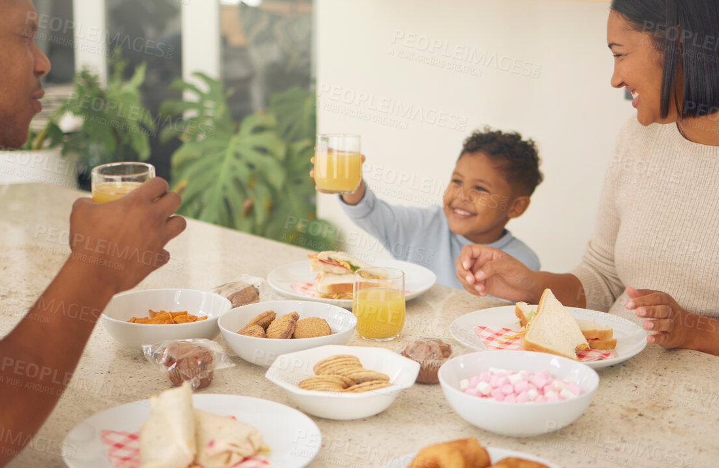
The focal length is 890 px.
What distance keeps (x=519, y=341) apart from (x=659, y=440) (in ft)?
1.13

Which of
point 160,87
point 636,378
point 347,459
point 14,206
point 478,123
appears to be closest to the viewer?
point 347,459

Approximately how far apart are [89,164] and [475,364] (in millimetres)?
3718

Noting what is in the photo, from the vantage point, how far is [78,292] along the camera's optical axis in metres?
1.07

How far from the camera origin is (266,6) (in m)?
4.26

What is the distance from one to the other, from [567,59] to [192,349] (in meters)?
1.81

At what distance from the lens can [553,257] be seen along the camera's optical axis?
113 inches

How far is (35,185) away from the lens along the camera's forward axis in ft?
8.62

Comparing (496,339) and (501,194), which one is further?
(501,194)

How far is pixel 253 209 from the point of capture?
12.8ft

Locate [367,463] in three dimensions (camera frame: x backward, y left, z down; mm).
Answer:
(-1080, -10, 280)

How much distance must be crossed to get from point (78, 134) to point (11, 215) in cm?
229

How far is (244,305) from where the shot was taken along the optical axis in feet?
5.04

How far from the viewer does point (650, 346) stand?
151cm

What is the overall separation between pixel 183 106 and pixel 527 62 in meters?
2.07

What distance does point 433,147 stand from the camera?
3.15 metres

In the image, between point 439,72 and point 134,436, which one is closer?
point 134,436

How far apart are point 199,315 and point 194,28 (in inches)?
131

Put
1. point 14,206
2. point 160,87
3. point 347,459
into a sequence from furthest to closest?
1. point 160,87
2. point 14,206
3. point 347,459

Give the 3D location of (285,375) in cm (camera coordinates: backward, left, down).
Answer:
(-125, 10, 20)

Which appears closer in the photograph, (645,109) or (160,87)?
(645,109)

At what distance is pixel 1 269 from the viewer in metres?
1.87

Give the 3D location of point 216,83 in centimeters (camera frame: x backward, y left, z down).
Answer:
(-413, 66, -70)
